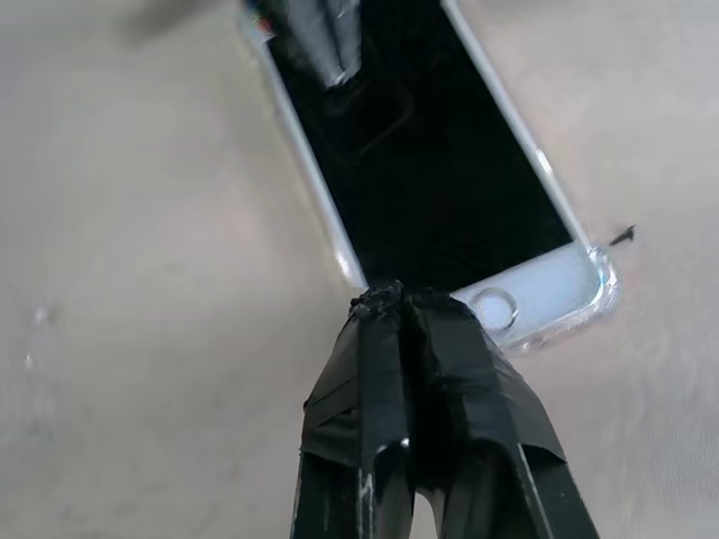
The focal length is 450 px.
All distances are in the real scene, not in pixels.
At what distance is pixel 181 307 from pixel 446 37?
3.81 inches

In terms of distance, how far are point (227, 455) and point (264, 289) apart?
3.8cm

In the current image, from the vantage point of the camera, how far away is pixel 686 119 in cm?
10.3

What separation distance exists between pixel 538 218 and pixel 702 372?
0.046m

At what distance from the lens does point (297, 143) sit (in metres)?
0.113

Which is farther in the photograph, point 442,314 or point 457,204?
point 457,204

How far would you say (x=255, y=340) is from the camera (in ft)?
0.342

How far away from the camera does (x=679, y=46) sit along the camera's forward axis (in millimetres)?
107

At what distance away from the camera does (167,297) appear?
11.1cm

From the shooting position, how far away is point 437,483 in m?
0.063

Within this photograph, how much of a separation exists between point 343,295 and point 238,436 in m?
0.039

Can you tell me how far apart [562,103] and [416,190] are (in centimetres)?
4.1

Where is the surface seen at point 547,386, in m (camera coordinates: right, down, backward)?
(0.042, 0.025, -0.095)

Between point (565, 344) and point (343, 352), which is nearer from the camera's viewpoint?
point (343, 352)

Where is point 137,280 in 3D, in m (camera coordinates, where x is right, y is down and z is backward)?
(-0.055, 0.003, -0.113)

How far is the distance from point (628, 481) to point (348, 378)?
6.6cm

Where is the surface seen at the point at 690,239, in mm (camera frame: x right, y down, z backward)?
(75, -6, -97)

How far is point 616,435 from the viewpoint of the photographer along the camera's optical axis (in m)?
0.090

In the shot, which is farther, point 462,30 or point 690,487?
point 462,30

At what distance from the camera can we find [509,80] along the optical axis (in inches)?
4.36

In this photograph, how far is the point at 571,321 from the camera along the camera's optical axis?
0.322 ft
